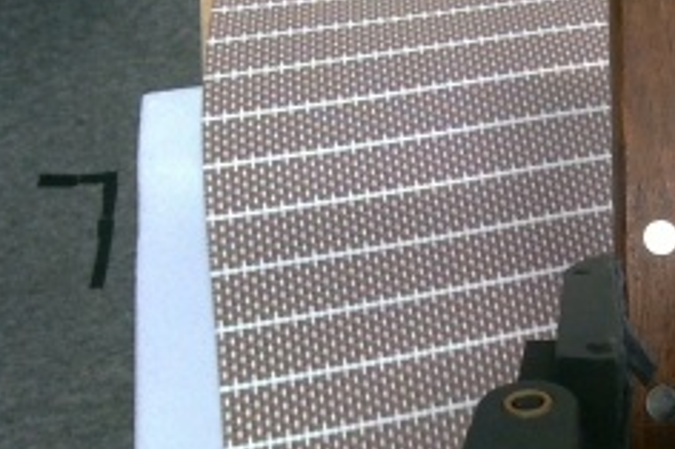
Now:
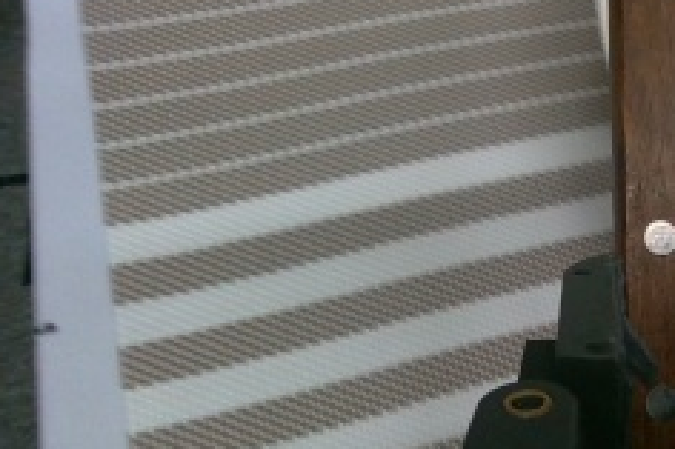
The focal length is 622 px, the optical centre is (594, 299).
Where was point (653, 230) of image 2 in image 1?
moved
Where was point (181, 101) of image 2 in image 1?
[324, 322]
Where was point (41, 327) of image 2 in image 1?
out of view
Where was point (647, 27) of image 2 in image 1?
moved
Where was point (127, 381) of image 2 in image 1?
out of view
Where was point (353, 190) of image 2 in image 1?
out of view
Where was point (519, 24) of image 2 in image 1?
out of view
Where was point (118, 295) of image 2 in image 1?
out of view
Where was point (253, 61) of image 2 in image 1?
[415, 265]
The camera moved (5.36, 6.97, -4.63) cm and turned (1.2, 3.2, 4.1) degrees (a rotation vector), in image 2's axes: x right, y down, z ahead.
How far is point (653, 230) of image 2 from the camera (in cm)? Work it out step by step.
In image 1: it moved, so can't triangulate
Estimated depth ≈ 9.4 cm
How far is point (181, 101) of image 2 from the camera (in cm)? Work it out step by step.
In image 1: (324, 322)
Lens distortion: small
With the camera's turn undone = (324, 322) rotated by (-1.2, -3.2, -4.1) degrees = (284, 357)
Disparity in y = 357 - 101 = 256 px
Pixels from centre = 357 - 299 = 58 px
Depth = (focal length × move down - pixels from centre × move ahead) / disparity = (622 × 6.97 - 58 × (-4.63)) / 256 = (4335.34 - (-268.54)) / 256 = 4603.88 / 256 = 18.0 cm
